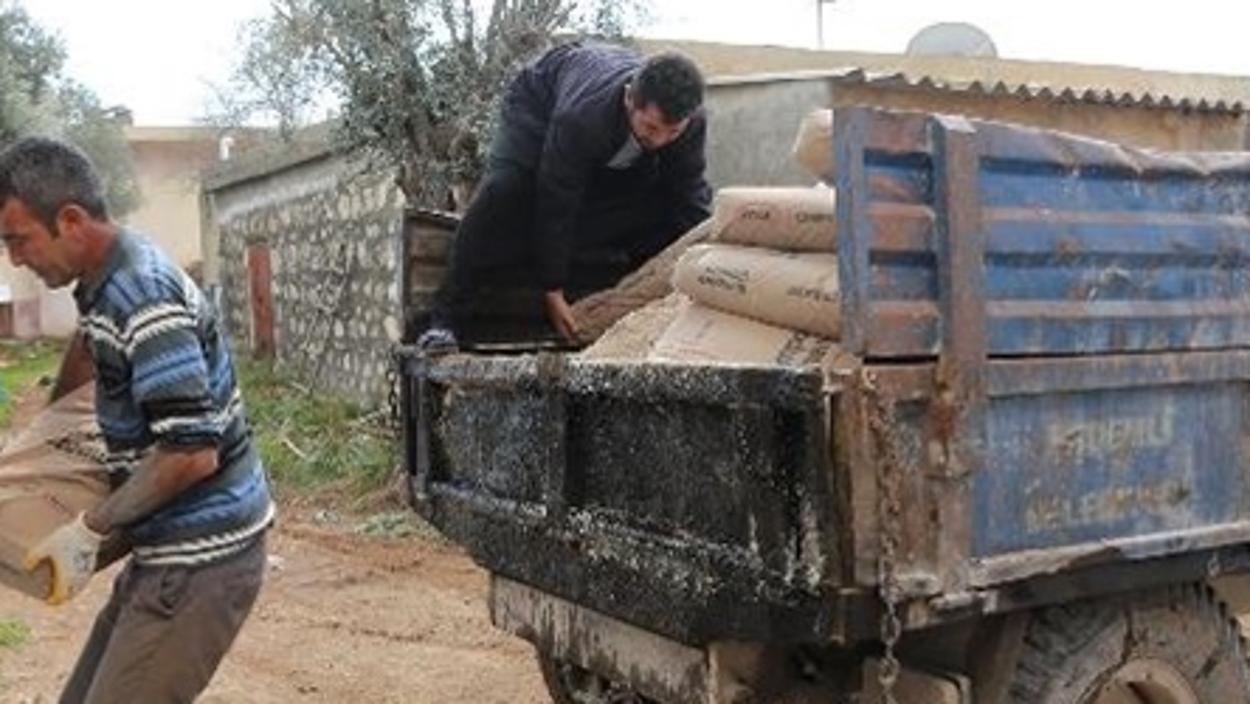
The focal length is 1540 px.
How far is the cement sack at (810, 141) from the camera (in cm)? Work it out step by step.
Endpoints: (818, 108), (820, 182)
Actual size ≈ 15.6 cm
Size in the image = √((820 - 818)² + (182 - 108)²) = 74 px
Distance = focal length × actual size / size in the image = 1540 × 15.6 / 74 = 324.6 cm
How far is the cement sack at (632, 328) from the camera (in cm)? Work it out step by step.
Endpoints: (591, 361), (681, 294)
Actual size ≈ 28.7 cm
Size in the image = √((681 - 591)² + (361 - 294)²) = 112 px
Distance = focal length × actual size / size in the image = 1540 × 28.7 / 112 = 394.6 cm
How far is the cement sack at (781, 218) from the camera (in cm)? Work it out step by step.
Endpoints: (711, 217), (836, 217)
Actual size ≈ 27.7 cm
Size in the image = 836 - 711 = 125 px
Distance = focal length × actual size / size in the image = 1540 × 27.7 / 125 = 341.3 cm
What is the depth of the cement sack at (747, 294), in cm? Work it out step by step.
Endpoints: (674, 265), (841, 309)
Actual size ≈ 37.7 cm
Size in the image = √((841 - 674)² + (309 - 265)²) = 173 px
Distance = focal length × actual size / size in the image = 1540 × 37.7 / 173 = 335.6 cm
